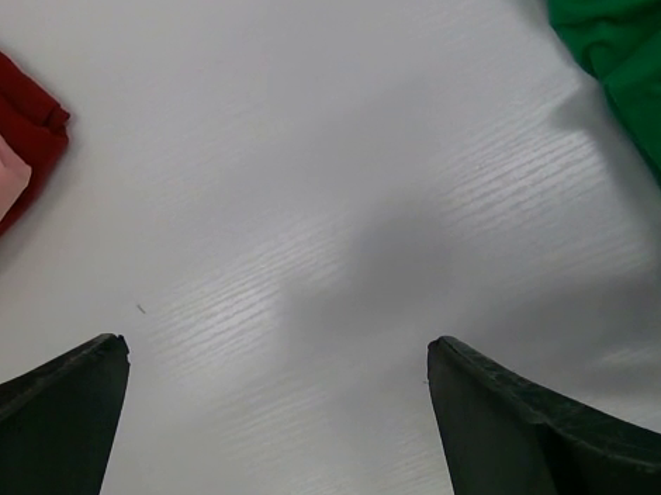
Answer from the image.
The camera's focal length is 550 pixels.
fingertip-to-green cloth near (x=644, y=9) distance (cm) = 24.7
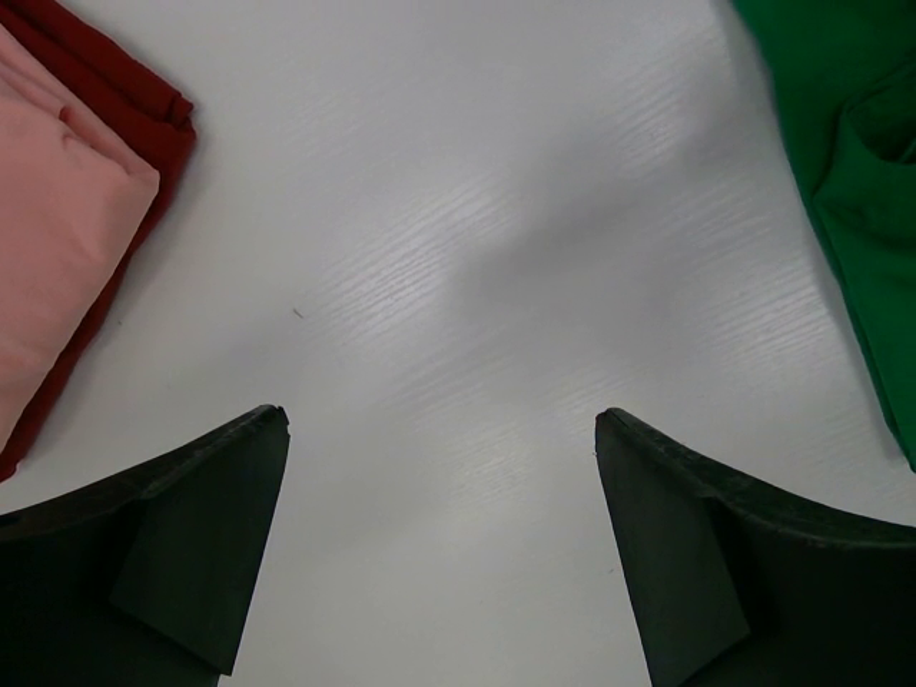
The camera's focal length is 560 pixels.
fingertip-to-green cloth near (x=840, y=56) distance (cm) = 23.8
